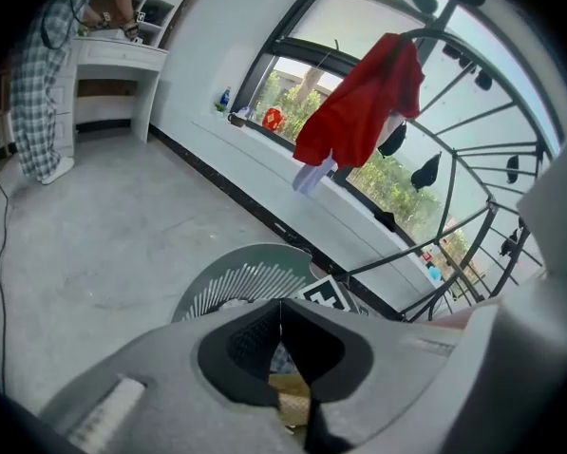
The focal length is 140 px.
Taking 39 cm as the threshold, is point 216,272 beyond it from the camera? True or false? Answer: False
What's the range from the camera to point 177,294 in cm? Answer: 35.4
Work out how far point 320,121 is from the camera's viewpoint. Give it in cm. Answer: 26.7
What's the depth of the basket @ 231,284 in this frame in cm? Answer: 31.5
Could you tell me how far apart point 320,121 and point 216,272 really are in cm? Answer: 36.7
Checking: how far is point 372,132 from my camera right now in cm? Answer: 24.4
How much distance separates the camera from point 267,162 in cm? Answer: 69.3
